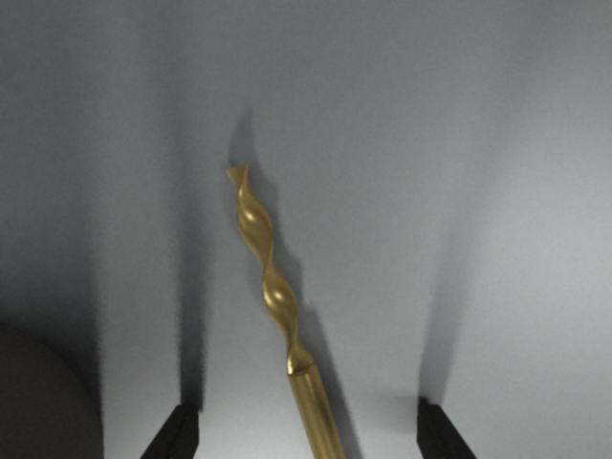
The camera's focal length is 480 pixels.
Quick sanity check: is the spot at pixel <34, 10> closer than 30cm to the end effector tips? Yes
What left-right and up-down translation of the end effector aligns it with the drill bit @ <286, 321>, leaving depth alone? 0.6cm left and 3.1cm up
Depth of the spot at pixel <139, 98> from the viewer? 13.2cm
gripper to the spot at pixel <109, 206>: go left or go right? Left
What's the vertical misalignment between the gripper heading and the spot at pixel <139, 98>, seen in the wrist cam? 9.2cm up
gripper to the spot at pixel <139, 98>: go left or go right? Left
